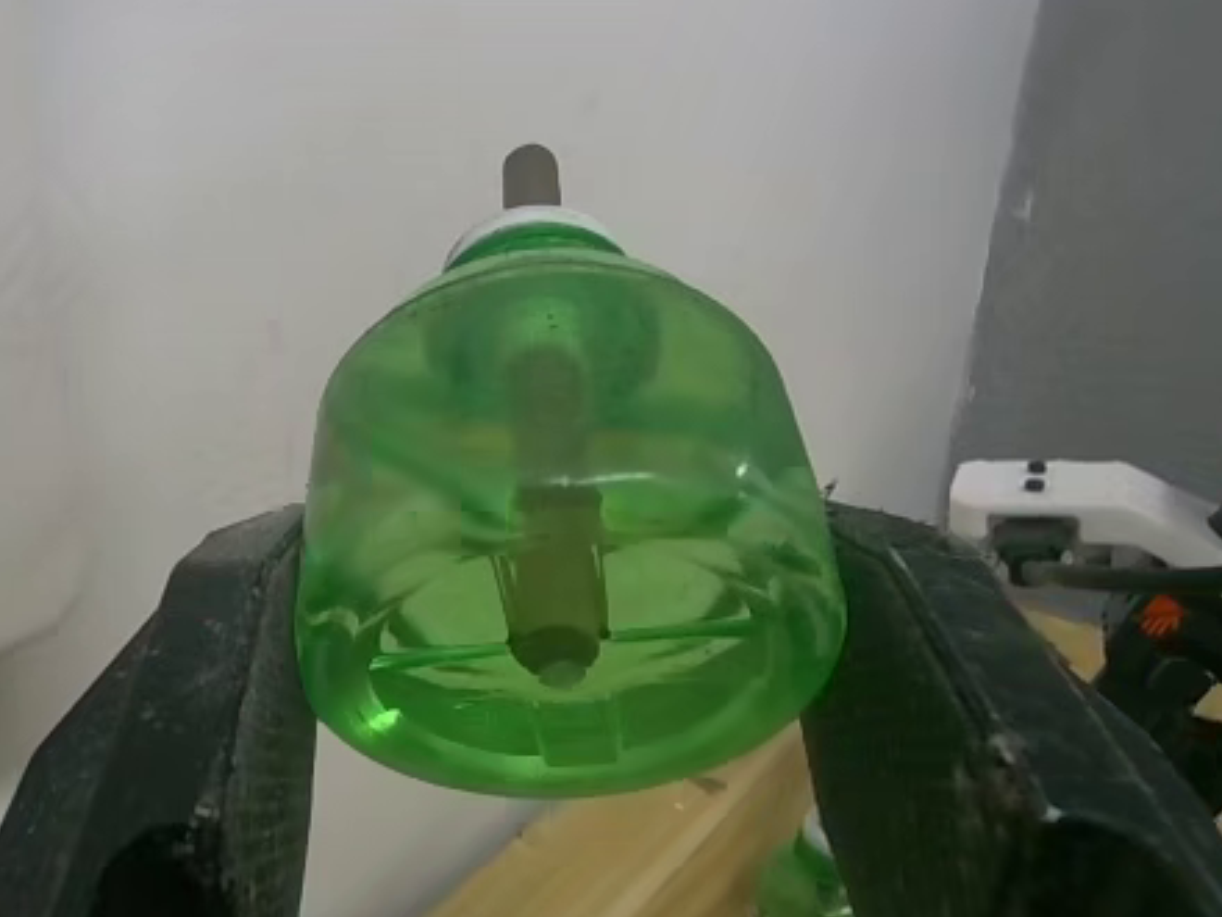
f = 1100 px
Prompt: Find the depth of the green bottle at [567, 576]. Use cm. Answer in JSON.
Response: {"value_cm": 7.7}

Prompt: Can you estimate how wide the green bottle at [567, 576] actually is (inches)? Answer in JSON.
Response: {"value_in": 1.8}

